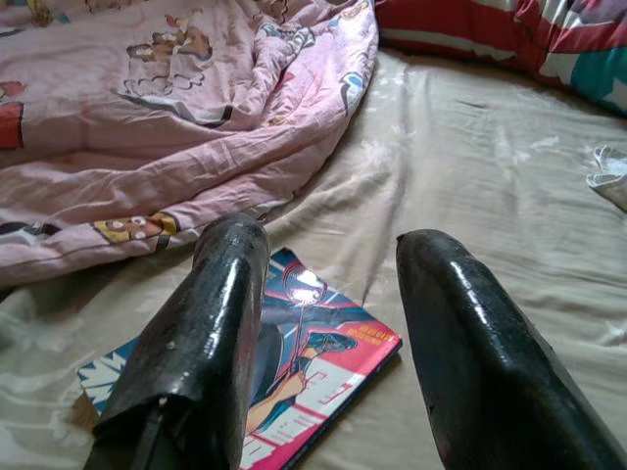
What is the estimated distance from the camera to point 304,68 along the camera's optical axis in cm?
75.0

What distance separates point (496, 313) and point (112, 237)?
0.364m

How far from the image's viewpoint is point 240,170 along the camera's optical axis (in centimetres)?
45.0

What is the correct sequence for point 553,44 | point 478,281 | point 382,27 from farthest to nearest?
point 382,27
point 553,44
point 478,281

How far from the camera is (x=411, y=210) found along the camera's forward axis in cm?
48.7

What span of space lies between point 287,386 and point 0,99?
0.610m

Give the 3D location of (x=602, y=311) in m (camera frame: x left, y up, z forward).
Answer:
(-0.290, -0.078, 0.385)

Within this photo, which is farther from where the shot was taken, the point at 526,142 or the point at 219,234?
the point at 526,142

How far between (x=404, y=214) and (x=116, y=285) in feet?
1.058

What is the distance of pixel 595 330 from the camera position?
1.202 feet

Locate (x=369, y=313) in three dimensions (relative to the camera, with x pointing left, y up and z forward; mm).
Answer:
(-52, -72, 348)

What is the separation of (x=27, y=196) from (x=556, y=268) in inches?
22.23

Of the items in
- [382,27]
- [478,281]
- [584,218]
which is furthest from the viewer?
[382,27]

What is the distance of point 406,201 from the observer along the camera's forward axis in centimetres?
49.9

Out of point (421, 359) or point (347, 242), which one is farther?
point (347, 242)

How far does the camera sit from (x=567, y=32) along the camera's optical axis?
2.423 feet

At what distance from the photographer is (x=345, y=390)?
29.4cm

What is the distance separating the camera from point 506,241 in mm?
459

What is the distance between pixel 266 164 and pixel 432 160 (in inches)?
10.32

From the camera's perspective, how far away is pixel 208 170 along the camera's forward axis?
43.2cm

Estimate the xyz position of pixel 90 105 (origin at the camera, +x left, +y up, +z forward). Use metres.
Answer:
(0.247, 0.143, 0.439)

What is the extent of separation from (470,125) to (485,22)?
0.323 m

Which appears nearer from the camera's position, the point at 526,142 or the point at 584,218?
the point at 584,218
